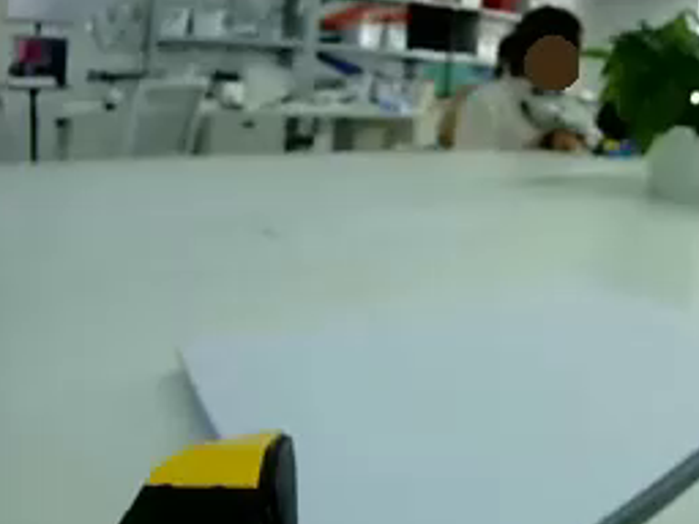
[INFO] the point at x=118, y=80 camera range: 479 centimetres.
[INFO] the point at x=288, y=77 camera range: 525 centimetres.
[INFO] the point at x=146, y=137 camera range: 206 centimetres.
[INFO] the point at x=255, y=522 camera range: 9 centimetres.
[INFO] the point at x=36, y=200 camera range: 71 centimetres.
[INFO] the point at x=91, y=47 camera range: 465 centimetres.
